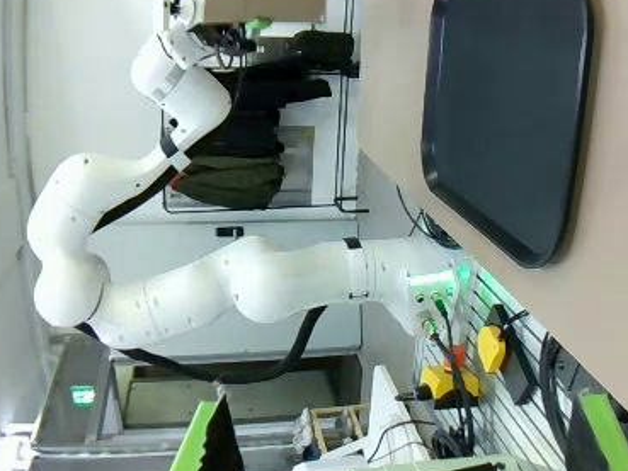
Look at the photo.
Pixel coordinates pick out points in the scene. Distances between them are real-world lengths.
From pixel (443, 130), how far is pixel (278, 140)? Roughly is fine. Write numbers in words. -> three hundred forty-five centimetres
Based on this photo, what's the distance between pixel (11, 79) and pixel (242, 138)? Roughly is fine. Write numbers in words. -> one hundred sixty-seven centimetres
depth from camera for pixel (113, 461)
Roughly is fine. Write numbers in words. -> three hundred fifty centimetres
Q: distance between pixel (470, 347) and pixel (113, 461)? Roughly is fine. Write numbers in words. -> three hundred sixteen centimetres
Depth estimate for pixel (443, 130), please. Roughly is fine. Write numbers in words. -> seventy-three centimetres
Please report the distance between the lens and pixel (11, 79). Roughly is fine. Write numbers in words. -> three hundred seventy-six centimetres
